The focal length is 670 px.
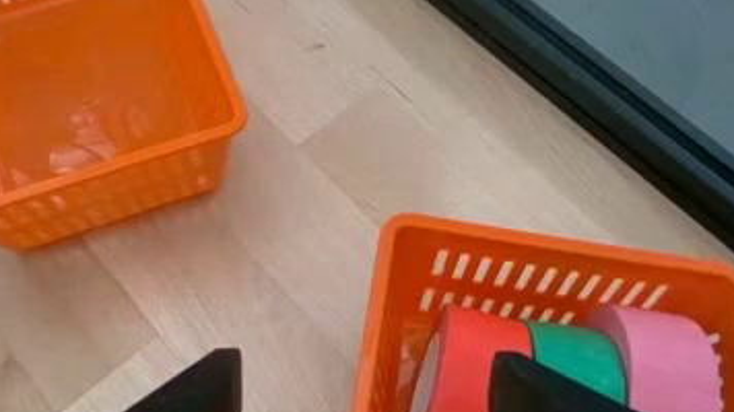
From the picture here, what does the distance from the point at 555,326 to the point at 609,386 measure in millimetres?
25

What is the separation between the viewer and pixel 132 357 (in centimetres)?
24.1

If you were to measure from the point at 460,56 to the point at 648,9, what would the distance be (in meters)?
1.314

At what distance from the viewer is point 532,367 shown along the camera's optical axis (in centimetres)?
9.8

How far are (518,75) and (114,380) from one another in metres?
0.216

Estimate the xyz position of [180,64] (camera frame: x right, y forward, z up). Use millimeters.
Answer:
(-84, 300, 63)

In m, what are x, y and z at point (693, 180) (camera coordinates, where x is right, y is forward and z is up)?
(0.128, 0.277, 0.009)

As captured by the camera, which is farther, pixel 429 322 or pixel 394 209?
pixel 394 209

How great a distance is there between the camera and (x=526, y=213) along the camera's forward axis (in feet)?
0.927

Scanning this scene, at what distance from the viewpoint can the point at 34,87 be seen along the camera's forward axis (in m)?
0.292

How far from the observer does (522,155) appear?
0.970 feet

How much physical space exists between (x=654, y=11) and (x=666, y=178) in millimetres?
1326

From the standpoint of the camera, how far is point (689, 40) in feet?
4.792

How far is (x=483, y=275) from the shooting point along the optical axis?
0.230 m

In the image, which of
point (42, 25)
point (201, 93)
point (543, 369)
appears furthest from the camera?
point (42, 25)

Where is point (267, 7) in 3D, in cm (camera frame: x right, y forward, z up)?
(-4.8, 32.5, 9.4)

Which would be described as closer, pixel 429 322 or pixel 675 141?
pixel 429 322

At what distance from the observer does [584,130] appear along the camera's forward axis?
0.304m

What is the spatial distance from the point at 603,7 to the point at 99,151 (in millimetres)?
1369

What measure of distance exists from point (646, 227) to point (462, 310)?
4.71 inches

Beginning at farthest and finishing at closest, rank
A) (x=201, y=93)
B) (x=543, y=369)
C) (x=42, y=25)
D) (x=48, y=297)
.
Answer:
(x=42, y=25) > (x=201, y=93) > (x=48, y=297) > (x=543, y=369)

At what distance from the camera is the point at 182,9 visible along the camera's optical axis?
26.5 centimetres

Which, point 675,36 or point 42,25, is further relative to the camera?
point 675,36
